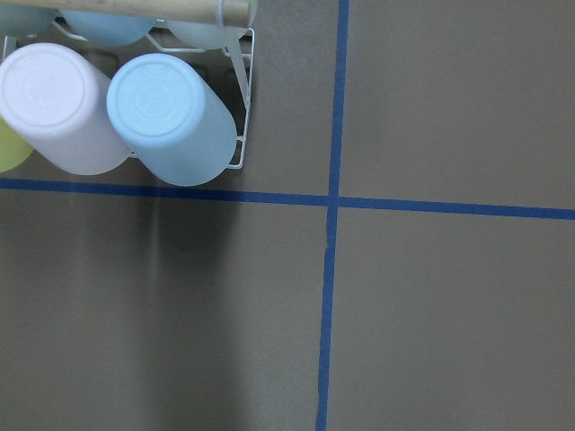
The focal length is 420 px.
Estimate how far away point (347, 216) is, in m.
0.399
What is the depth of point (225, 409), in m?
0.391
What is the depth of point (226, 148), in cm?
29.5
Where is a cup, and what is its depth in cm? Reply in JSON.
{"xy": [164, 111], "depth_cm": 23.5}
